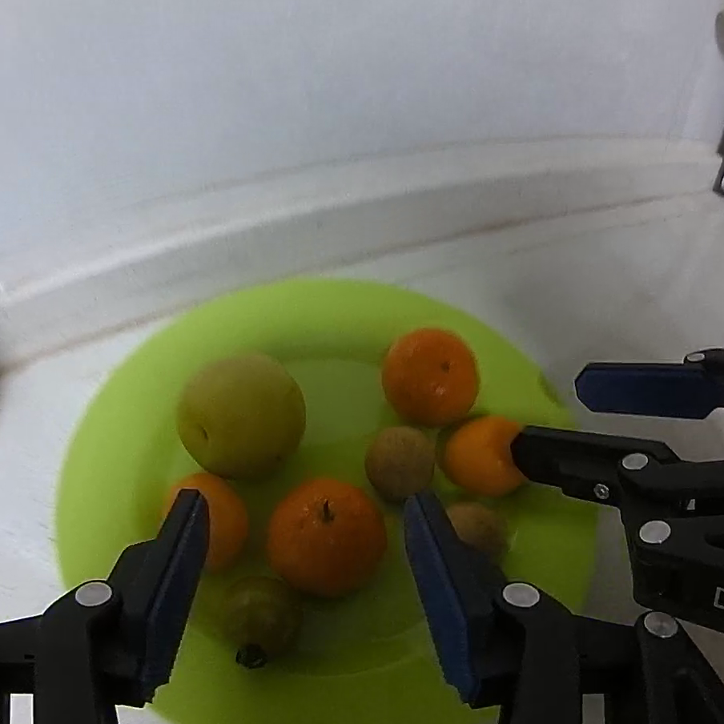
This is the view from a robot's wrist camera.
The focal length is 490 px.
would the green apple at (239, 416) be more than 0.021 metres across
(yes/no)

Yes

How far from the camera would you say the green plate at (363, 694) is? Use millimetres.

138 millimetres

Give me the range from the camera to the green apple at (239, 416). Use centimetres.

17.4 centimetres

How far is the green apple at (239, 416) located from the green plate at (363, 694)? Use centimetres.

10.7 centimetres

